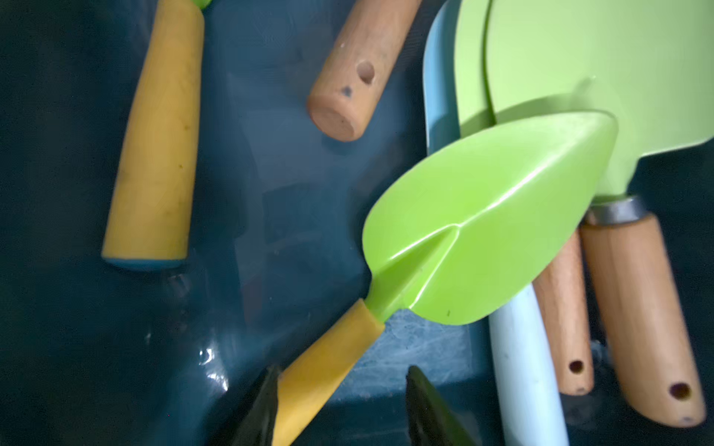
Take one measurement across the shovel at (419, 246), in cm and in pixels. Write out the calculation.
Actual span ≈ 6.8 cm
Edges: (384, 193), (470, 322)
Span in pixels = sqrt((470 - 384)^2 + (322 - 193)^2) = 155 px
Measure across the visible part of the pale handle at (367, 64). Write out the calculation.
Actual span ≈ 2.1 cm
Edges: (333, 49), (389, 74)
Span in pixels = sqrt((389 - 333)^2 + (74 - 49)^2) = 61 px
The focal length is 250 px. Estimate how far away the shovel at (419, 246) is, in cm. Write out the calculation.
Distance from the camera = focal length * actual span / span in pixels = 250 * 6.8 / 155 = 11.0 cm
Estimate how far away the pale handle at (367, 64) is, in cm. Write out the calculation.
Distance from the camera = focal length * actual span / span in pixels = 250 * 2.1 / 61 = 8.6 cm
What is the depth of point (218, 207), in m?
0.121
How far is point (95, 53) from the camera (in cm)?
9.7
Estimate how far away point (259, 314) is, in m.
0.129
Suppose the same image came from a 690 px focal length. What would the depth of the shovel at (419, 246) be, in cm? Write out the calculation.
Distance from the camera = focal length * actual span / span in pixels = 690 * 6.8 / 155 = 30.3 cm
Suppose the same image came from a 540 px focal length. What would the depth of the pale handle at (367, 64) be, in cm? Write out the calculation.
Distance from the camera = focal length * actual span / span in pixels = 540 * 2.1 / 61 = 18.6 cm
